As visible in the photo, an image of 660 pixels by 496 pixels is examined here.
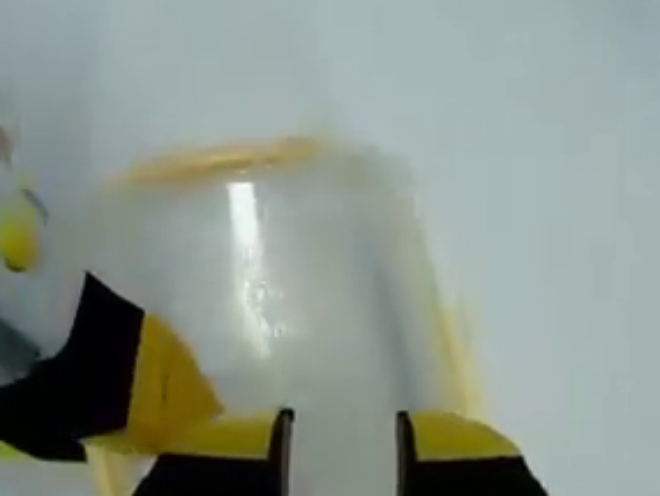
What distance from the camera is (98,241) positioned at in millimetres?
211

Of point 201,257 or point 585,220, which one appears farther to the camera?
point 585,220

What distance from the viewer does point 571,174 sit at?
0.797 ft

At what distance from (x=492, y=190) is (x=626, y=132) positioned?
11.0cm

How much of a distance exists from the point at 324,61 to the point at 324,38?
0.053 ft

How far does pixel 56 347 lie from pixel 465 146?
0.715ft

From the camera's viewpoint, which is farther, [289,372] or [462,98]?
[462,98]

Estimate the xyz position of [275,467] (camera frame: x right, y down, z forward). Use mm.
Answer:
(-10, 40, 81)

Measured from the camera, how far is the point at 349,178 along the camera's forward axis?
230 millimetres

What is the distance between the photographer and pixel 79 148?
0.726ft

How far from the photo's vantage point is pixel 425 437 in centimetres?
10.2

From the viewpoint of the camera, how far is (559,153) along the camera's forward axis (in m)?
0.24

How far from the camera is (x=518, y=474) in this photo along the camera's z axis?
84 mm

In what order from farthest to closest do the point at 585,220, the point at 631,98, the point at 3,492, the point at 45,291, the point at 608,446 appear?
the point at 631,98 > the point at 585,220 > the point at 608,446 > the point at 3,492 > the point at 45,291

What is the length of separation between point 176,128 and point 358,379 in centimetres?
14.7

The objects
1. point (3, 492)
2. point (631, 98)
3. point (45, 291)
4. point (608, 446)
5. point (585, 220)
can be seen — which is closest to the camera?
point (45, 291)

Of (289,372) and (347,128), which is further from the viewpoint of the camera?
(347,128)

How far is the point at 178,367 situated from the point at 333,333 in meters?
0.12

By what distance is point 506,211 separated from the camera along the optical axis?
0.765 ft

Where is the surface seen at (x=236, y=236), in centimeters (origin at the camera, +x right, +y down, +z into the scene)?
(-4.2, -0.5, 21.8)

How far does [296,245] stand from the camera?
0.22 metres

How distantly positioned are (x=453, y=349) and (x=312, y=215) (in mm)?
89

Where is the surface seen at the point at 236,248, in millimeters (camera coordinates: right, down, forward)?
(-42, 0, 216)
